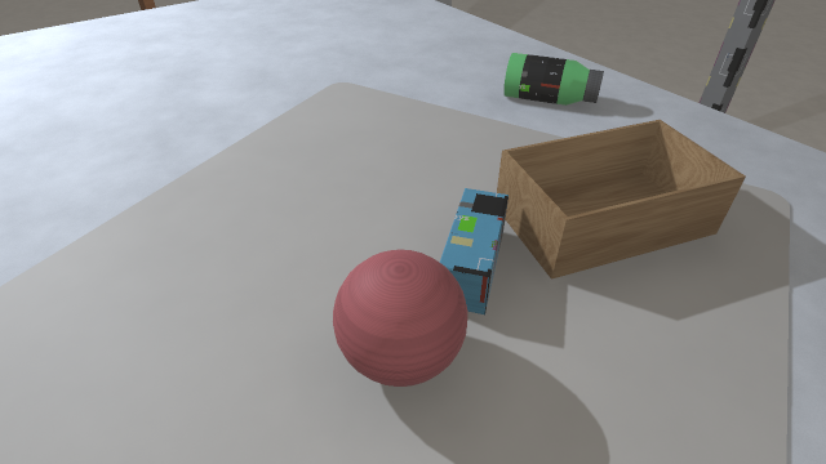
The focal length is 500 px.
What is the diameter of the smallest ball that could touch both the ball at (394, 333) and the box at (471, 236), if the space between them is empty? Approximately 8 mm
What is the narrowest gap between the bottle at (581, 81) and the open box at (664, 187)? Approximately 104 mm
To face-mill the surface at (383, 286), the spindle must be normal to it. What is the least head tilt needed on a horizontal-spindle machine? Approximately 69 deg
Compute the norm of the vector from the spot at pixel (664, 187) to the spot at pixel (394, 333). Approximately 269 mm
